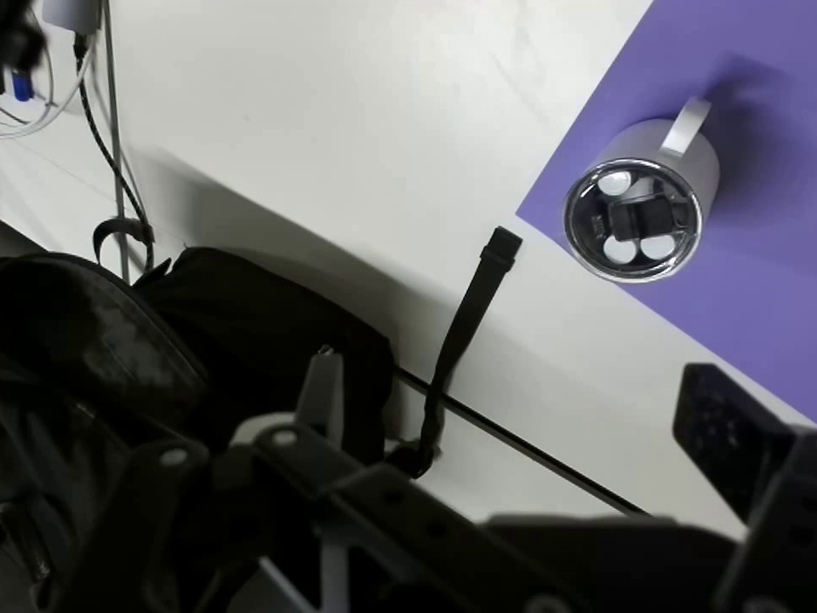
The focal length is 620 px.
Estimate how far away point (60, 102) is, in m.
0.785
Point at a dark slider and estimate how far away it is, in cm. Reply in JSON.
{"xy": [641, 217], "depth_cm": 39.5}
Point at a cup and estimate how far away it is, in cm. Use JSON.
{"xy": [686, 150], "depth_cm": 37.7}
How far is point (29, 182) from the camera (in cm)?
91.5
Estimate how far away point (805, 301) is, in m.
0.463
